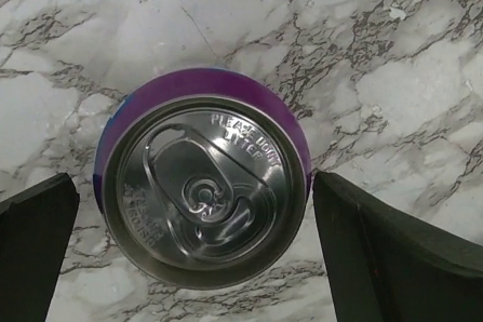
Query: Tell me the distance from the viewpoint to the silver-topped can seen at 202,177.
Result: The silver-topped can seen at 202,177 lies at roughly 11.1 cm from the camera.
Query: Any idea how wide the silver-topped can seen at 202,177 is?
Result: A grasp on the silver-topped can seen at 202,177 requires a jaw opening of about 5.9 cm.
